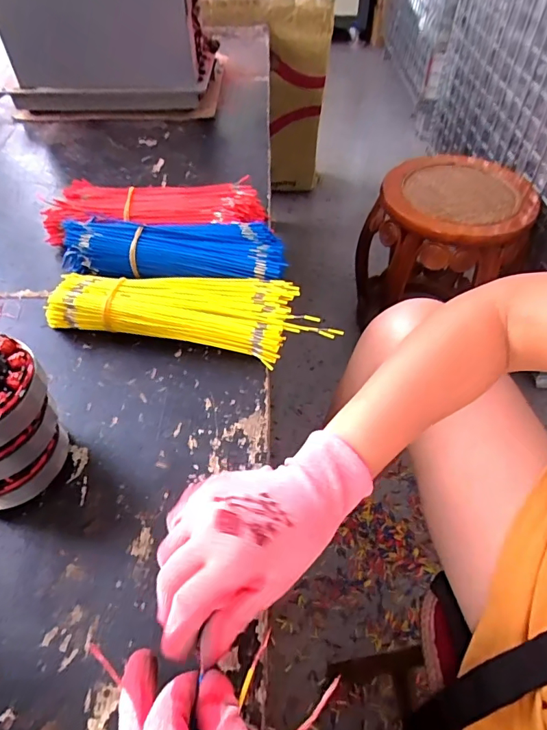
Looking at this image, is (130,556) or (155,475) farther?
(155,475)

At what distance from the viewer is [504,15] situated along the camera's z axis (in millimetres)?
1062

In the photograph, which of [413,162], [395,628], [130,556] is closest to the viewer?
[130,556]

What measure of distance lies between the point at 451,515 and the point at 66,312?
17.12 inches

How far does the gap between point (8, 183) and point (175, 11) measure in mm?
362

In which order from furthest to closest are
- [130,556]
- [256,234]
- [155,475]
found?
[256,234] → [155,475] → [130,556]

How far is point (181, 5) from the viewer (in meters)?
0.69

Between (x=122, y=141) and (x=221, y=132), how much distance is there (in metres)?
0.16

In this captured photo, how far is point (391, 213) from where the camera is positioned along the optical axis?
937mm

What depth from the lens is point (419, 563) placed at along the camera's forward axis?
34.02 inches

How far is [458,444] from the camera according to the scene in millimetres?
456

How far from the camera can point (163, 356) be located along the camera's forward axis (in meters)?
0.46

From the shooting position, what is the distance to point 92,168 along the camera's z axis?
699mm

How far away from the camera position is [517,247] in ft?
2.98

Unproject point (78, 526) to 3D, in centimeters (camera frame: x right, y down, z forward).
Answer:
(-15.3, 12.7, 36.1)

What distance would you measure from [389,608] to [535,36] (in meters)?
1.18

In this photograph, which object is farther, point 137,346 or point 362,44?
point 362,44

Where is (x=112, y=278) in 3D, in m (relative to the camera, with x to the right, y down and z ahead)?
(-0.168, -0.090, 0.481)

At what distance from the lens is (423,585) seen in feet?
2.75

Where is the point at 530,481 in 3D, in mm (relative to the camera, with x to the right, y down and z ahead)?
(243, 110, 433)

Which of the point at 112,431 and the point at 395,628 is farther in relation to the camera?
the point at 395,628

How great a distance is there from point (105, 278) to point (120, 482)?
0.726 ft

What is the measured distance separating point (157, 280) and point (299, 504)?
30.0cm
